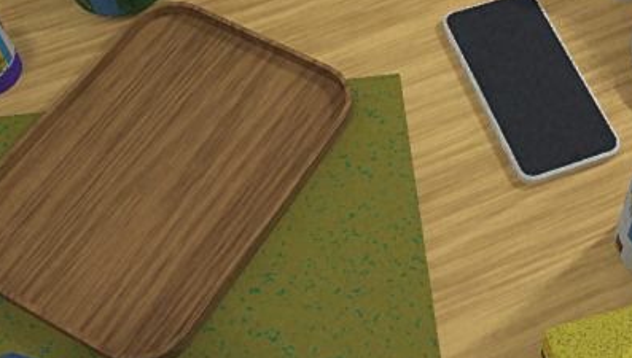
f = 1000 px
Length of the straight line joining the surface at <220, 54> and the phone at <530, 88>? Reply in plain English.
Answer: The surface at <220, 54> and the phone at <530, 88> are 20.7 cm apart.
Length of the straight line joining the surface at <62, 172> and the surface at <295, 54>? Reply in plain English.
Answer: The surface at <62, 172> and the surface at <295, 54> are 16.1 cm apart.
Length of the straight line joining the surface at <516, 18> and the surface at <405, 258>? Reply in plain English.
Answer: The surface at <516, 18> and the surface at <405, 258> are 19.3 cm apart.
